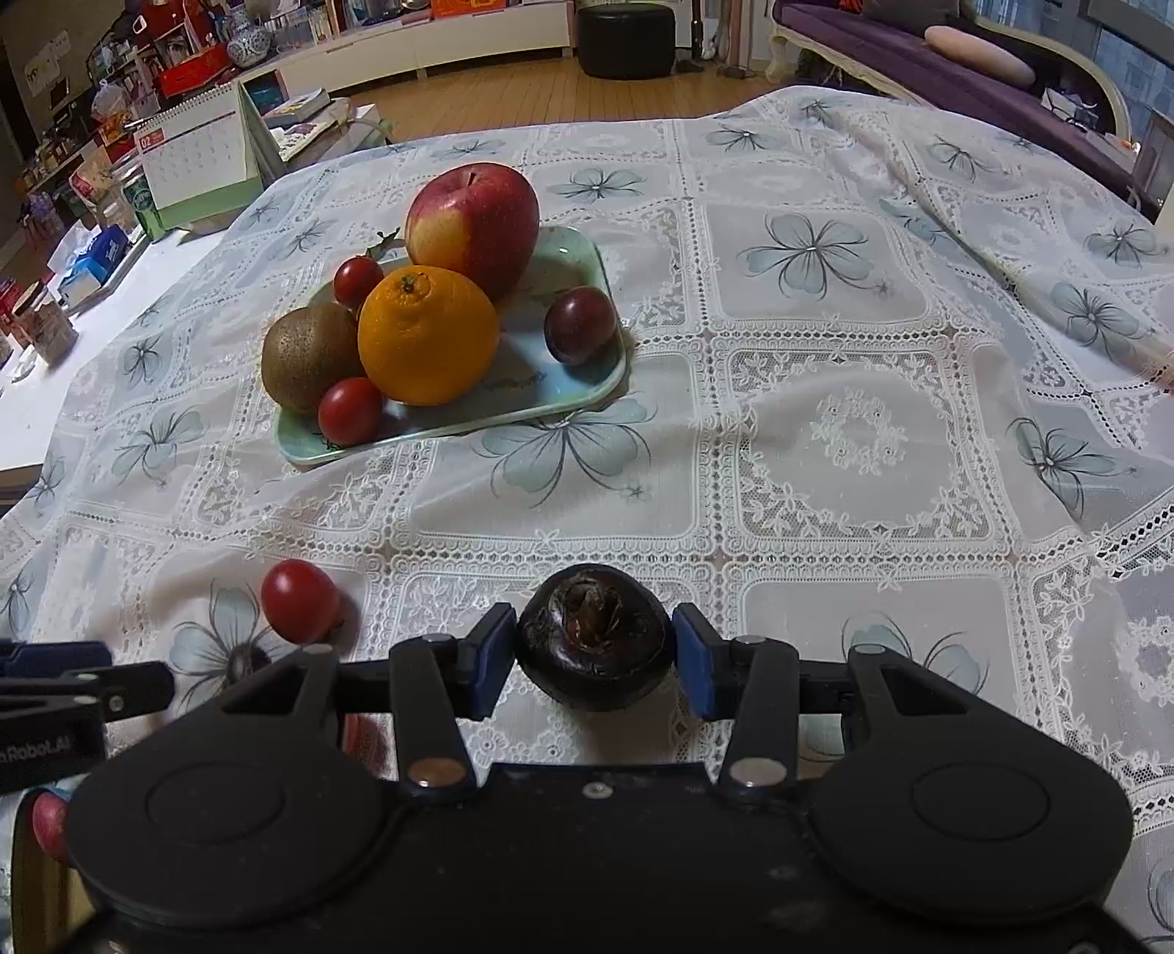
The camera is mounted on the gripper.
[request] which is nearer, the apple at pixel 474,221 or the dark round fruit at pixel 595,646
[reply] The dark round fruit
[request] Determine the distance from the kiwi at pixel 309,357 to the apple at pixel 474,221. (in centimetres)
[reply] 10.7 cm
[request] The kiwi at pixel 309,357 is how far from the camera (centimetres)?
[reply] 24.3 cm
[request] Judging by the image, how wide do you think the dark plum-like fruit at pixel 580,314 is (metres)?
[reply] 0.038 m
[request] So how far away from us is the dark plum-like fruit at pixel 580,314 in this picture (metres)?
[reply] 0.251 m
